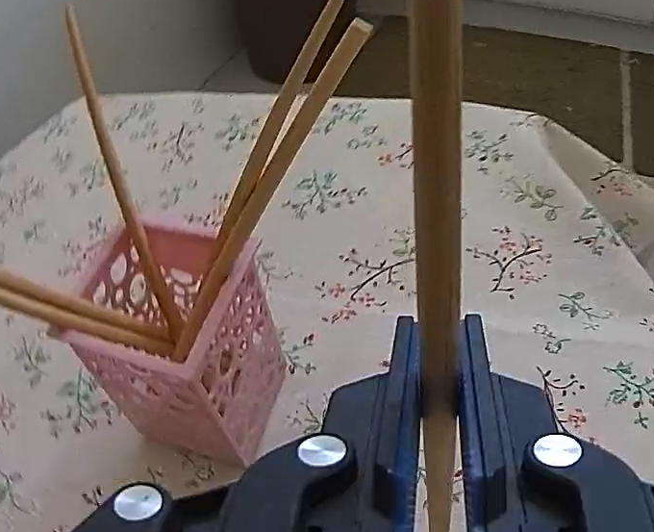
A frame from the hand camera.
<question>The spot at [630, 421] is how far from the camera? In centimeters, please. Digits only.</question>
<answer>28.0</answer>
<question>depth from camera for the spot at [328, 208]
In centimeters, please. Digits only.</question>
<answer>41.3</answer>
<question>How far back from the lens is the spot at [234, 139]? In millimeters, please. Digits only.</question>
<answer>474</answer>
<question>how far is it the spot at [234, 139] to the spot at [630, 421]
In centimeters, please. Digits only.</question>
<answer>35.8</answer>
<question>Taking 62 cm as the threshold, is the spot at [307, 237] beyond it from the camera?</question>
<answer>No</answer>
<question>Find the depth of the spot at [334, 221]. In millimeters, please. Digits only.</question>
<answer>404</answer>
